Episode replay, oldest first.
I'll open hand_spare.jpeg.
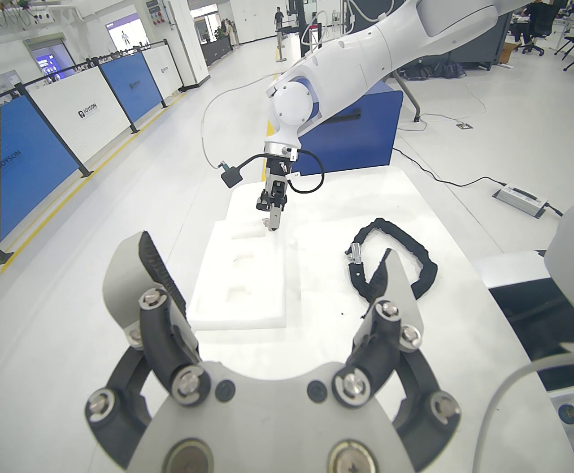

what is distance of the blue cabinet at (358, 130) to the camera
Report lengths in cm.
72.2cm
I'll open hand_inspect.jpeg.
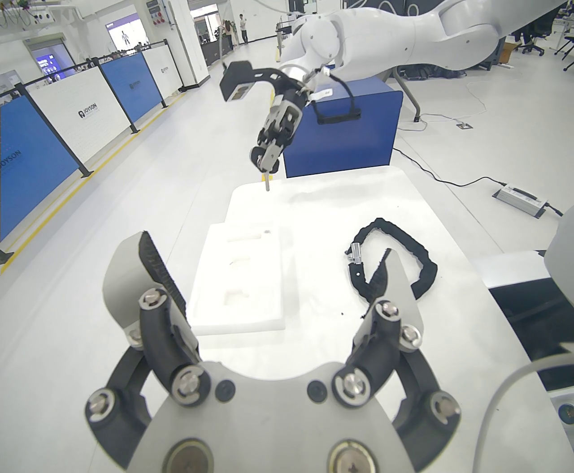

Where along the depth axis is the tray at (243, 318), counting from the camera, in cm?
41.6cm
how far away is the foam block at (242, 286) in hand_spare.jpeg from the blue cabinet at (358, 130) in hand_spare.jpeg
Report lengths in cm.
64.9cm
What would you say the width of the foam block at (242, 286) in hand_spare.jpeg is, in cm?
19.8cm
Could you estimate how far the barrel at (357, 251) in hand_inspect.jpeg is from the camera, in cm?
47.6cm
